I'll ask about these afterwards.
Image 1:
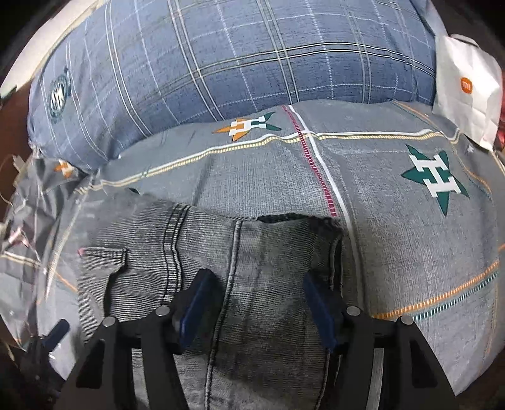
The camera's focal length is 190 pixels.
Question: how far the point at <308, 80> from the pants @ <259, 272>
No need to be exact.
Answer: 34 cm

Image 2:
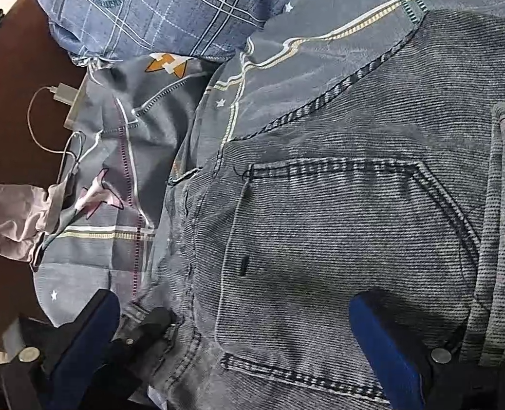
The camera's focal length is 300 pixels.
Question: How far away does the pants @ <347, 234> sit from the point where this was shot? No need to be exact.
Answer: 12 cm

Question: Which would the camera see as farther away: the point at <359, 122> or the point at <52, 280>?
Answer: the point at <52, 280>

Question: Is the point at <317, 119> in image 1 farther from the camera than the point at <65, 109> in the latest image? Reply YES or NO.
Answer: NO

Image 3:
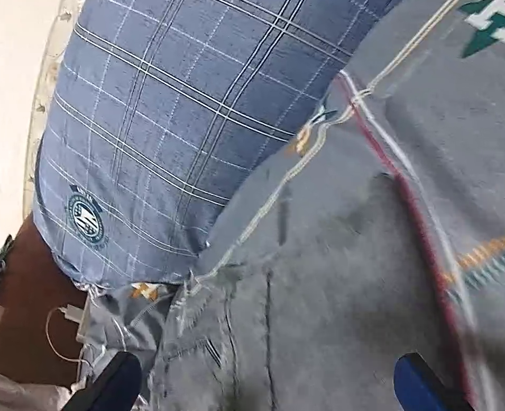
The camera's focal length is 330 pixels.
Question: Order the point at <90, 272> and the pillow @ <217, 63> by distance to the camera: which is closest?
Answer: the pillow @ <217, 63>

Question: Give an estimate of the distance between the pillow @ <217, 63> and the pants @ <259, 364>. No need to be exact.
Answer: 40 cm

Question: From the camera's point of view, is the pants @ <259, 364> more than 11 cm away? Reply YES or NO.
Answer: YES

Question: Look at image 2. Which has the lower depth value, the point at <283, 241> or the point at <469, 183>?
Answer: the point at <469, 183>

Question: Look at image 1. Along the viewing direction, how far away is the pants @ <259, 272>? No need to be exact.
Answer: 11 cm

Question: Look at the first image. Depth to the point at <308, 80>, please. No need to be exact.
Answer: 27 cm

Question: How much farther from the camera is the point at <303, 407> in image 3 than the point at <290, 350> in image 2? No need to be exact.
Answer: 3 cm

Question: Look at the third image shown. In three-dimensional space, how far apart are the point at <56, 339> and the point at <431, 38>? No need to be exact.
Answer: 99 cm

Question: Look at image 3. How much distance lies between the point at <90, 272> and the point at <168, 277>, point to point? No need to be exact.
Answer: 24 cm

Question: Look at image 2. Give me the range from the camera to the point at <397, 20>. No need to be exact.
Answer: 16 cm

